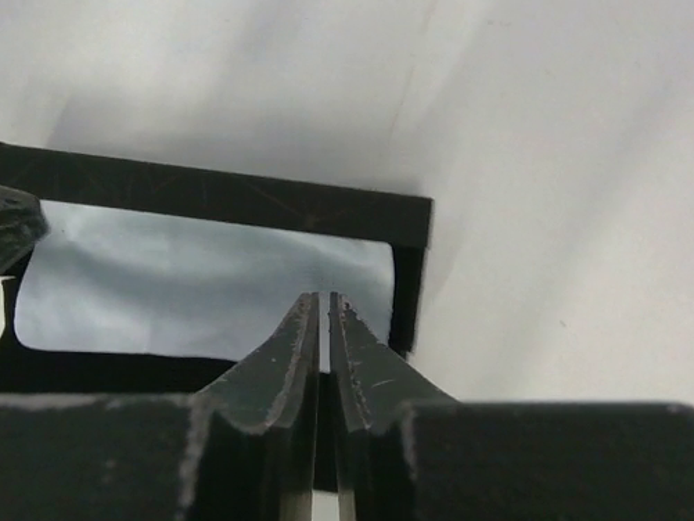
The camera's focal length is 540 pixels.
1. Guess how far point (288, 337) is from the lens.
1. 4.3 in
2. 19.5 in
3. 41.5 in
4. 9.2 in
1. 4.3 in
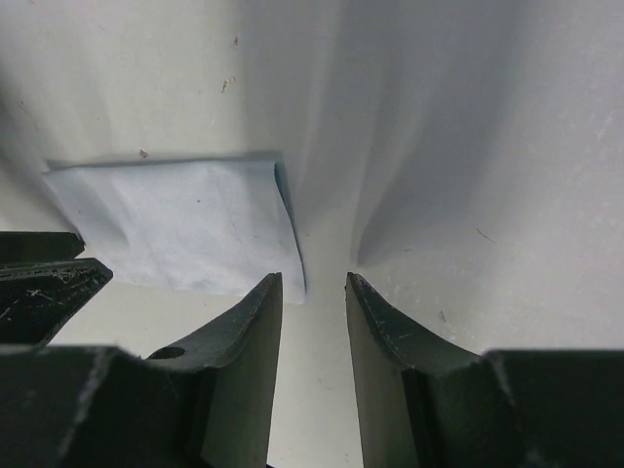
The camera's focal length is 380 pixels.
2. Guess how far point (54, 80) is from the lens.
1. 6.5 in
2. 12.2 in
1. 6.5 in
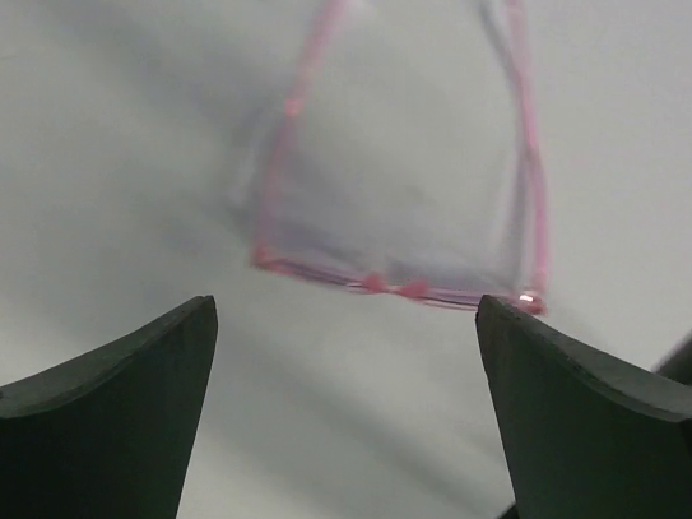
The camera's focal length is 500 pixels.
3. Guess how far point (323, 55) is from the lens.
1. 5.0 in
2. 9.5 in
2. 9.5 in
